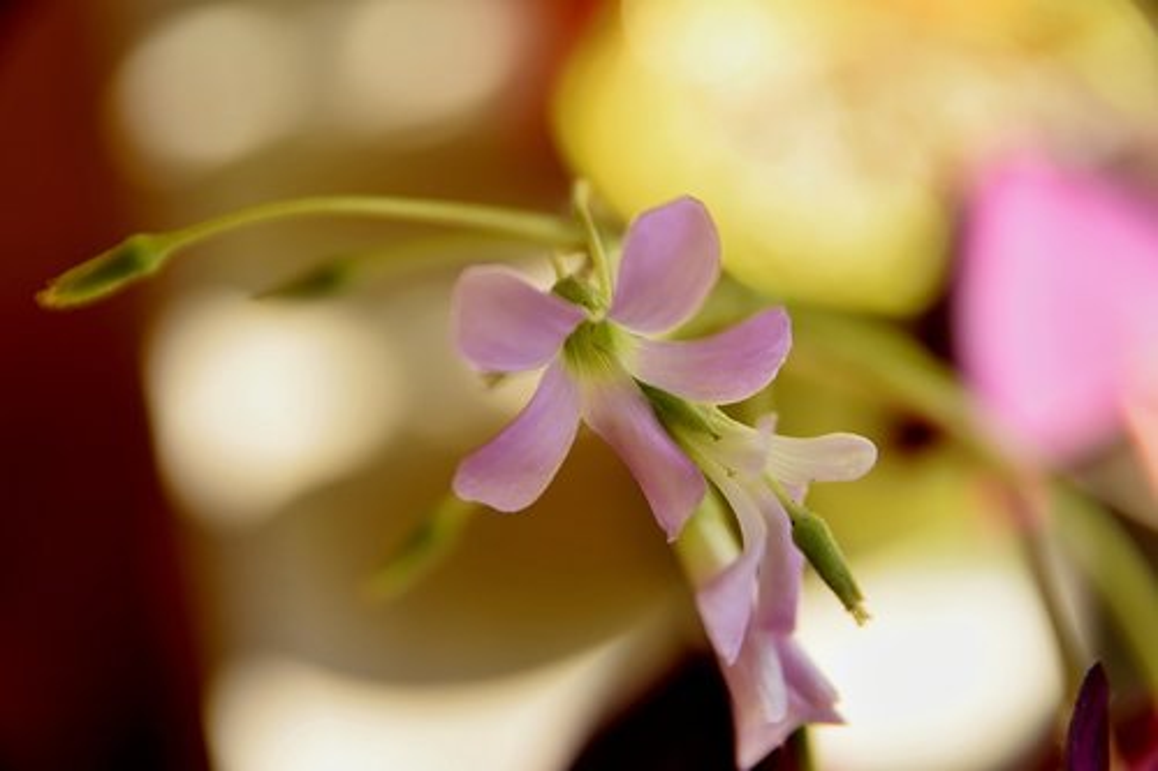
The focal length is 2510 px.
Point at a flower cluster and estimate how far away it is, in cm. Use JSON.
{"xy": [668, 438], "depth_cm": 19.4}
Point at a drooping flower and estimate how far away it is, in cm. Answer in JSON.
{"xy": [763, 575], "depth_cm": 19.6}
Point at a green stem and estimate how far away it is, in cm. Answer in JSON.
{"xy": [343, 204], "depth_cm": 21.3}
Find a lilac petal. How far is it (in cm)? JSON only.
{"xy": [719, 360], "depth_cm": 19.3}
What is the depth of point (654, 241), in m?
0.186
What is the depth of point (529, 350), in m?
0.189
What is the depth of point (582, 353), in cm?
19.7
